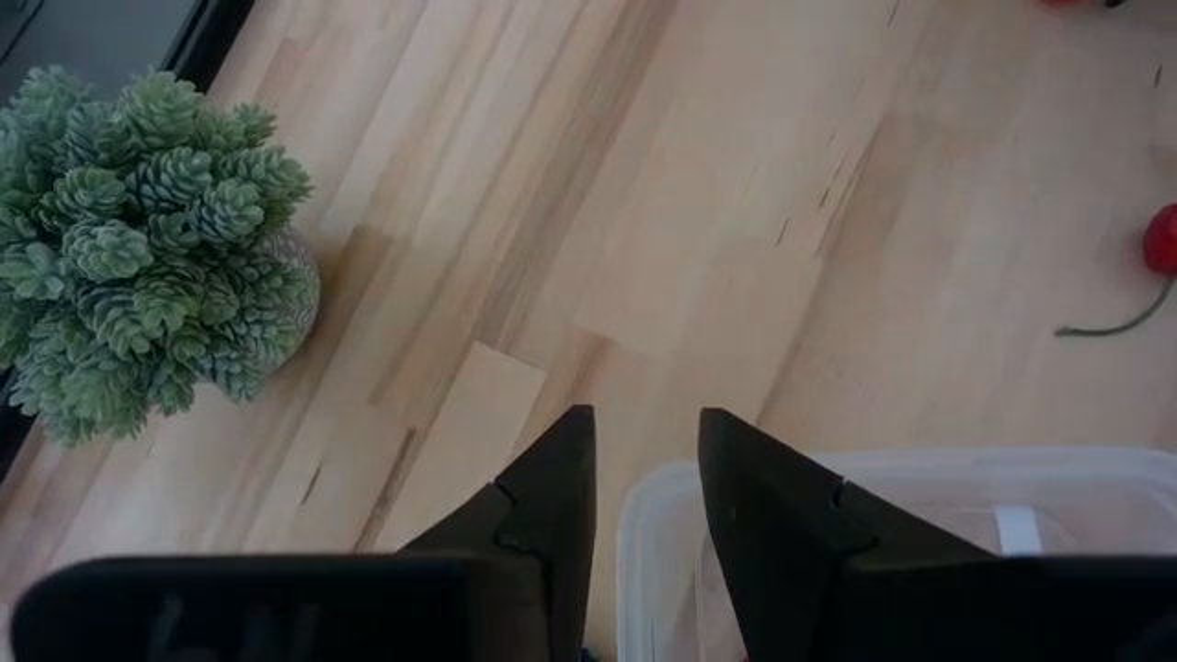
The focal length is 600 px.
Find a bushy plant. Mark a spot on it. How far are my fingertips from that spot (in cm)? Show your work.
Where the fingertips would meet: pixel (647, 440), depth ~ 11.0 cm
Bushy plant: pixel (153, 194), depth ~ 21.4 cm
Ahead = object depth - fingertip depth = 21.4 - 11.0 = 10.4 cm
Right of the fingertips ~ -16.9 cm
Down from the fingertips ~ -7.1 cm
Distance = sqrt(ahead**2 + right**2 + down**2) = sqrt(10.4**2 + (-16.9)**2 + (-7.1)**2) = 21.1 cm
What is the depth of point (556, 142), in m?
0.30
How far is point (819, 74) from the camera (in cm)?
26.9
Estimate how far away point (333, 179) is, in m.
0.33
